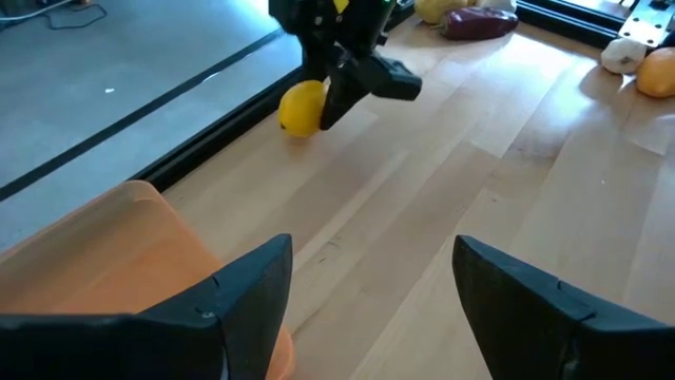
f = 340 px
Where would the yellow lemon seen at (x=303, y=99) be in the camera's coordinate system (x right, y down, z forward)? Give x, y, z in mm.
(-37, -93, 338)
